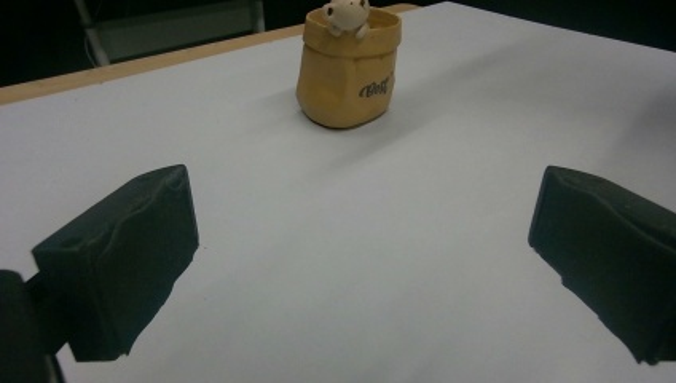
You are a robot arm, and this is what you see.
Comparing the spot at pixel (546, 214) and the spot at pixel (410, 107), the more distant object is the spot at pixel (410, 107).
Comparing the spot at pixel (287, 240) and the spot at pixel (633, 63), the more distant object is the spot at pixel (633, 63).
Comparing the spot at pixel (518, 244) and the spot at pixel (211, 327), the more distant object is the spot at pixel (518, 244).
The spot at pixel (640, 345) has a depth from the camera of 6.3cm.
The real-world distance between the spot at pixel (518, 244) and the spot at pixel (633, 63) is approximately 39.7cm.
